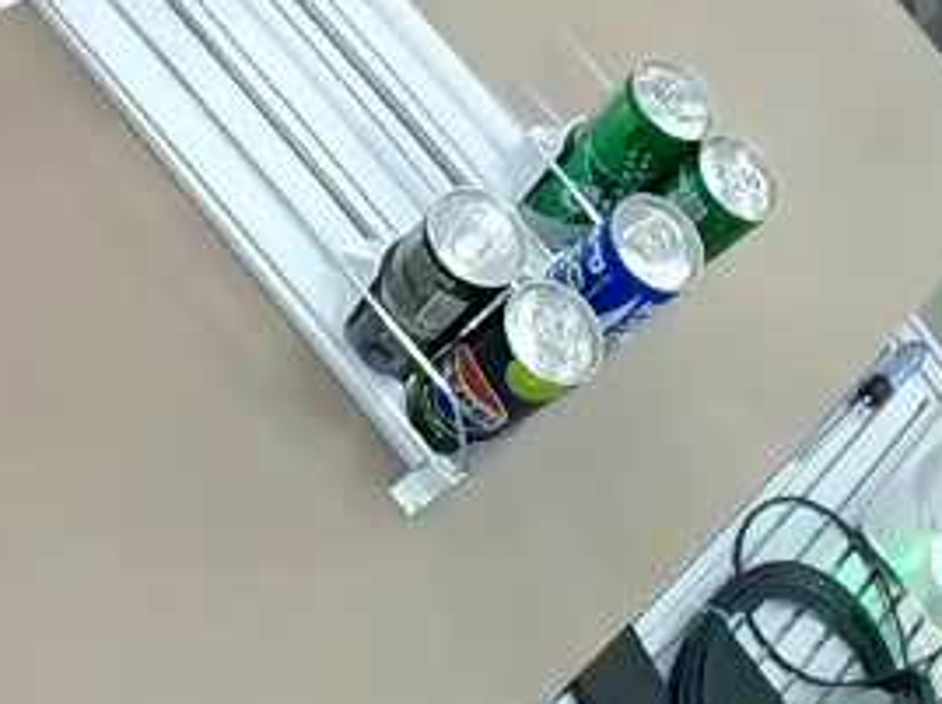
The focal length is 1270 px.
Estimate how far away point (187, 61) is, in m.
0.69
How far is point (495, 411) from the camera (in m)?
0.60
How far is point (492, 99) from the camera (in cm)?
75.7
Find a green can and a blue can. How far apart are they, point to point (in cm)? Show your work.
Green can: at (723, 190), depth ≈ 60.9 cm
Blue can: at (639, 260), depth ≈ 57.7 cm
Gap across the image ≈ 7.0 cm
Depth gap = 60.9 - 57.7 = 3.2 cm
Total distance = sqrt(gap across the image^2 + depth gap^2) = sqrt(7.0^2 + 3.2^2) = 7.7 cm
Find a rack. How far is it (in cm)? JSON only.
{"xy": [295, 89], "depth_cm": 70.6}
